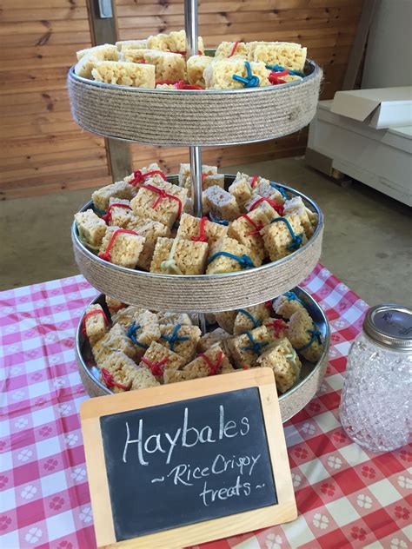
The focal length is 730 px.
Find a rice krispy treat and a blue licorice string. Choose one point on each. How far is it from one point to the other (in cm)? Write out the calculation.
Rice krispy treat: pixel (230, 69), depth ≈ 79.9 cm
Blue licorice string: pixel (236, 258), depth ≈ 88.1 cm
Gap across the image ≈ 20.7 cm
Depth gap = 88.1 − 79.9 = 8.2 cm
Straight-line distance = √(gap across the image² + depth gap²) = √(20.7² + 8.2²) = 22.3 cm
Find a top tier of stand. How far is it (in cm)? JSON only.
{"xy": [195, 111], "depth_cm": 76.3}
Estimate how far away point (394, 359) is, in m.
0.885
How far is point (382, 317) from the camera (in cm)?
89.8
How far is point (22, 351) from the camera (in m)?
1.125
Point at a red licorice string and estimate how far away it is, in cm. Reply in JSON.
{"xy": [112, 242], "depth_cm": 90.6}
